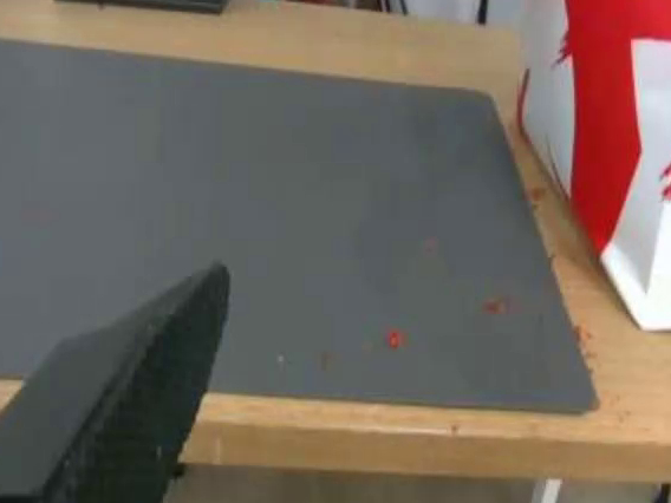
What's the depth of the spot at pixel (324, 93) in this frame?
From the viewpoint of this photo, the spot at pixel (324, 93) is 0.597 meters away.
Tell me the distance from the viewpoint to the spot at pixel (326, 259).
From where the picture was taken, the spot at pixel (326, 259) is about 0.372 meters away.
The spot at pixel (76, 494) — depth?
By my estimate, the spot at pixel (76, 494) is 0.075 meters from the camera.
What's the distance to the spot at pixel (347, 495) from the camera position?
The camera sees the spot at pixel (347, 495) at a depth of 1.307 meters.
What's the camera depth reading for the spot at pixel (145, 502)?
In this image, the depth of the spot at pixel (145, 502) is roughly 0.091 meters.
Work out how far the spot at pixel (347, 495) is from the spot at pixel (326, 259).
Between the spot at pixel (347, 495) and the spot at pixel (326, 259), the distance is 1.023 meters.
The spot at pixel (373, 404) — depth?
The range from the camera to the spot at pixel (373, 404) is 0.282 meters.
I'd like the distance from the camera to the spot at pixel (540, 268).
The spot at pixel (540, 268) lies at roughly 0.370 meters from the camera.
